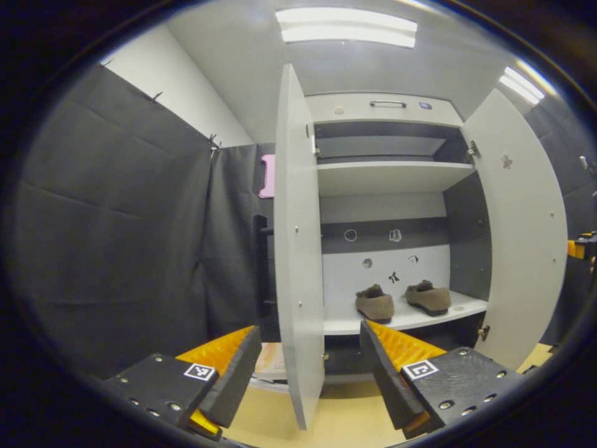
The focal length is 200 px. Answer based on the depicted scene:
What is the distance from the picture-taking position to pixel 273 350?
0.656m

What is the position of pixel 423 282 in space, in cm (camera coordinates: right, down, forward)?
(37.8, 19.9, 49.1)

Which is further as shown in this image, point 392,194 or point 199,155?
point 199,155

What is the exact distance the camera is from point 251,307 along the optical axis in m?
0.990

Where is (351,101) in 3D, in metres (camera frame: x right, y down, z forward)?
(0.160, -0.435, 0.497)

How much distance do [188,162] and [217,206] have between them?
37.6 cm

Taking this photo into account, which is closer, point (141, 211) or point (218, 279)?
point (141, 211)

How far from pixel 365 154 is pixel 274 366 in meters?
0.950

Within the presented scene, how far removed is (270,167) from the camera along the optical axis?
118.8cm

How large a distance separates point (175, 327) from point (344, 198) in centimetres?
105.5

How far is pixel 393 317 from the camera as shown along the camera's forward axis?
1.428ft

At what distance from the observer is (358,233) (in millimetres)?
705

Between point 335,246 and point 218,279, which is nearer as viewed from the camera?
point 335,246

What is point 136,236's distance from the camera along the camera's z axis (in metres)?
0.676

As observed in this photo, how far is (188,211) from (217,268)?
404 millimetres

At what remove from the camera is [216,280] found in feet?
3.402

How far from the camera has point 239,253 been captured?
1064mm

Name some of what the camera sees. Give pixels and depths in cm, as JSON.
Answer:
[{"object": "shoe cabinet", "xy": [385, 109], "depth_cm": 46.8}]
